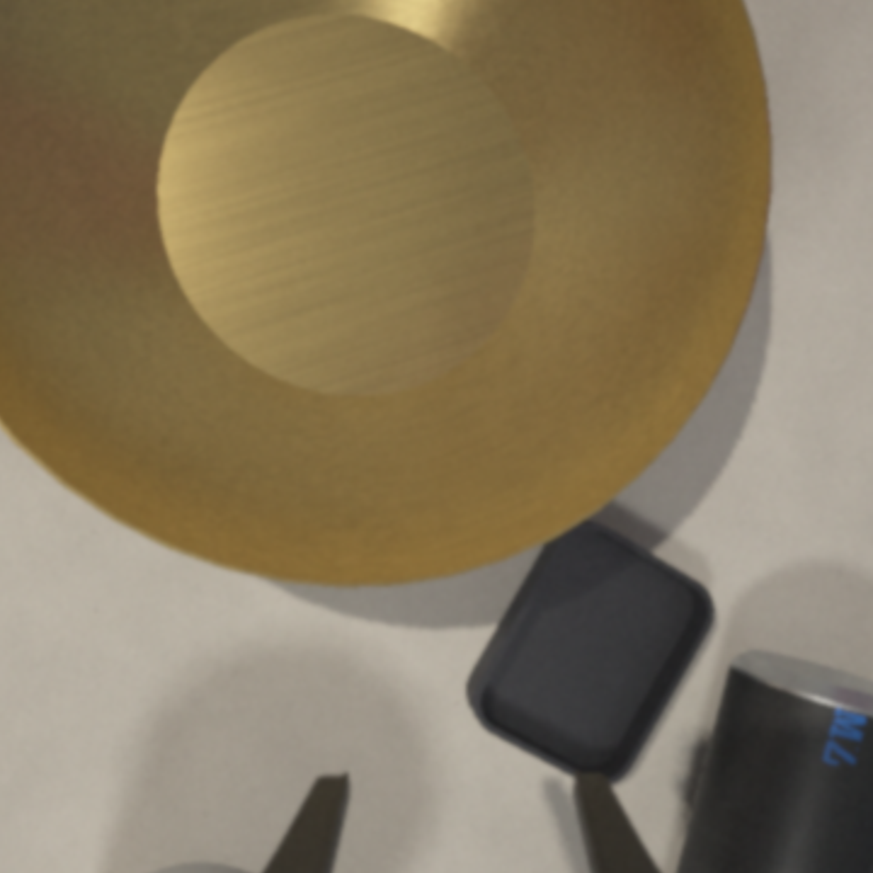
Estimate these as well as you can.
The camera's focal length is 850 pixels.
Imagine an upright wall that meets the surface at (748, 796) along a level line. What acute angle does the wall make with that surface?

Around 30°.

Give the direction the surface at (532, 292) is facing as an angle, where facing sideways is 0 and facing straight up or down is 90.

Around 55°.

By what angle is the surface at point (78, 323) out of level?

Around 43°.

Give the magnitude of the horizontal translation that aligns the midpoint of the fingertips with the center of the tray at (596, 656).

Around 60 mm.

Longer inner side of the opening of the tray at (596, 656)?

Around 65 mm.

